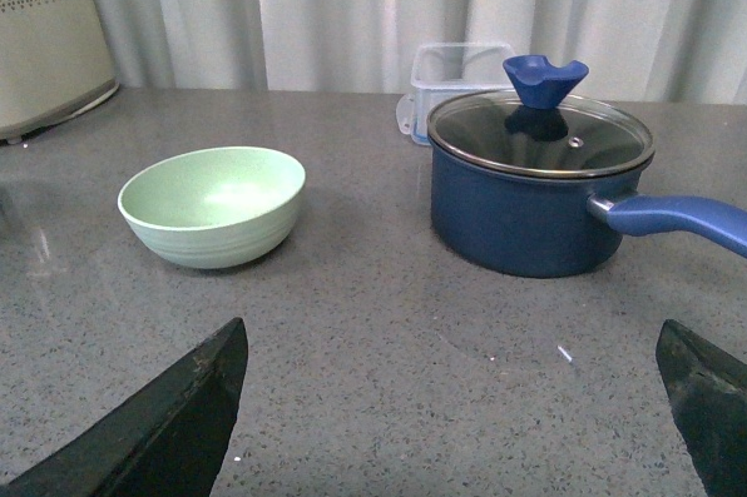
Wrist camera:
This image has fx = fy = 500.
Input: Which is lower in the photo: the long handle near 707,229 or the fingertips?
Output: the fingertips
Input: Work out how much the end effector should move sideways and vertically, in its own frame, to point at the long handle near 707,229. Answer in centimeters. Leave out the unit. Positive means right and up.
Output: (16, -7)
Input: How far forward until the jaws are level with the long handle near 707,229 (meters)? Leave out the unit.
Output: 0.15
